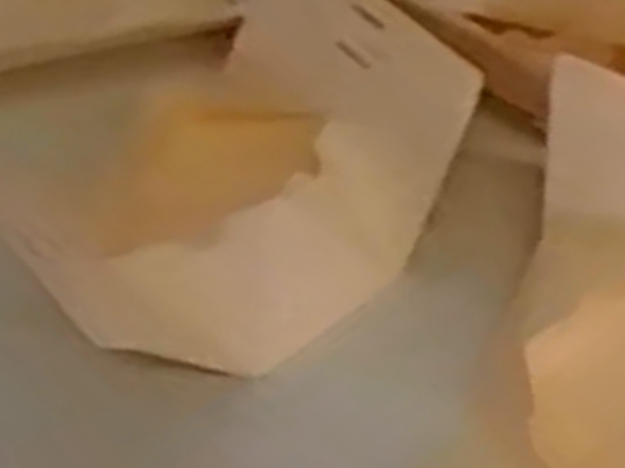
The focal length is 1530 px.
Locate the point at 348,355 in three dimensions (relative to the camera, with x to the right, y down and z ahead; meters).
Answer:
(0.014, 0.046, 0.577)

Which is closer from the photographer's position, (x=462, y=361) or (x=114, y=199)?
(x=462, y=361)

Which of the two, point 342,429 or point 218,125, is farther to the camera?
point 218,125

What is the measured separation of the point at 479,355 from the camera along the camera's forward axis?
21.55 inches

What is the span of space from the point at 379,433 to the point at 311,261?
0.079m

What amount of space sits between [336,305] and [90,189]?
5.15 inches

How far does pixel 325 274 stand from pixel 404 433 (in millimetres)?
82

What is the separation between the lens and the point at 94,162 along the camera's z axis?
2.189ft

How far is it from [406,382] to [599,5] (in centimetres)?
15.4

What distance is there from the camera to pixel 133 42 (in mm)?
680

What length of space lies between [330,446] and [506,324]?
3.02 inches

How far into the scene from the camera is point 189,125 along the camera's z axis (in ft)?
2.190

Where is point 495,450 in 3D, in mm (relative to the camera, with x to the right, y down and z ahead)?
(62, 74, 516)

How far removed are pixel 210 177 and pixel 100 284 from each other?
9.3 cm

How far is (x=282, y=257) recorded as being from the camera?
582mm

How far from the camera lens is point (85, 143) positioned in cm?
66.8

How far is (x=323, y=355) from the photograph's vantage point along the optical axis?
582 mm

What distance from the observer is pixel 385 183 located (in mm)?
584

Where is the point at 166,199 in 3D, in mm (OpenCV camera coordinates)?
(-62, -14, 654)

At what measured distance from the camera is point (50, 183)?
0.667 m
